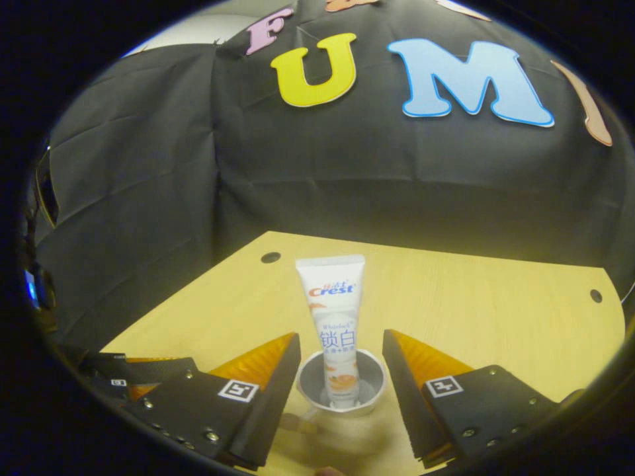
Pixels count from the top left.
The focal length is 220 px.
[request] Hey, which is nearer the camera, the surface at (453, 215) or the wooden desktop near (477, 304)?
[reply] wooden desktop near (477, 304)
[request] What distance separates the surface at (337, 125) from the camera (cm)?
[reply] 49.0
[request] The surface at (190, 352) — depth (cm)?
[reply] 25.4
[request] For the log: distance between the wooden desktop near (477, 304) and the surface at (458, 289) (cm)?
[reply] 5.5
[request] Which one is less deep in the scene, the surface at (480, 277) or the surface at (338, 93)?
[reply] surface at (480, 277)
